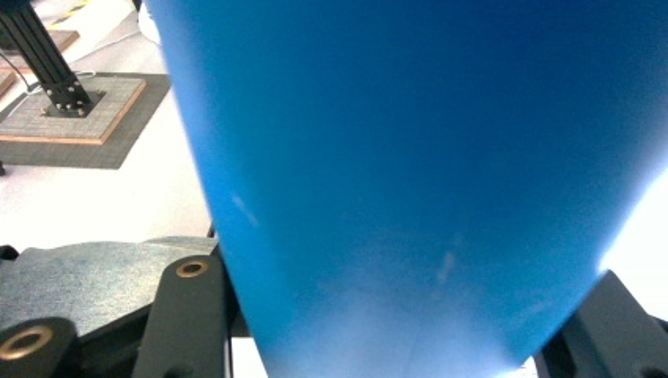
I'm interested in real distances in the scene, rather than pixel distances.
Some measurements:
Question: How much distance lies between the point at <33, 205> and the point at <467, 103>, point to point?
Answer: 1.211 m

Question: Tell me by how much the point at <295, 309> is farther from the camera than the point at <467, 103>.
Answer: 0.025 m

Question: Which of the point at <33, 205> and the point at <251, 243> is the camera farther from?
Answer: The point at <33, 205>

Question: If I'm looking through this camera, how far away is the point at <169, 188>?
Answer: 1.011 m

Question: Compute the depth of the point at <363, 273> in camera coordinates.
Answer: 0.052 m

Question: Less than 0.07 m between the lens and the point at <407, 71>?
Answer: Yes

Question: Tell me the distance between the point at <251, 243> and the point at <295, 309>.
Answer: 0.016 m

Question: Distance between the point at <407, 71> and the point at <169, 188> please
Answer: 1.094 m

